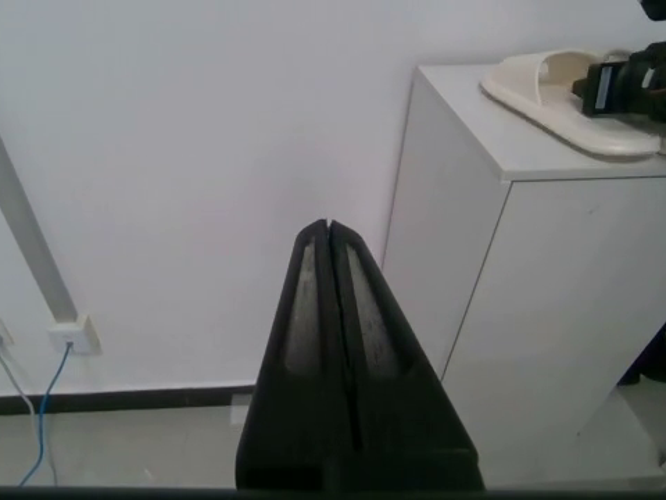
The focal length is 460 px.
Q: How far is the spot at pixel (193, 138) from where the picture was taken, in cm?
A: approx. 51.2 centimeters
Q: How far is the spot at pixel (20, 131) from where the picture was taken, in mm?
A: approx. 474 millimeters
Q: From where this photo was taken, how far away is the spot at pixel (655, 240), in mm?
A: approx. 394 millimeters
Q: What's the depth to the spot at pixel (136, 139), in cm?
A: approx. 50.1 centimeters
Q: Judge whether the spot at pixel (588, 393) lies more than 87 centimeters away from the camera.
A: nope
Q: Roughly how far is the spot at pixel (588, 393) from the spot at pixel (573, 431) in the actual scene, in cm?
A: approx. 10.2 centimeters
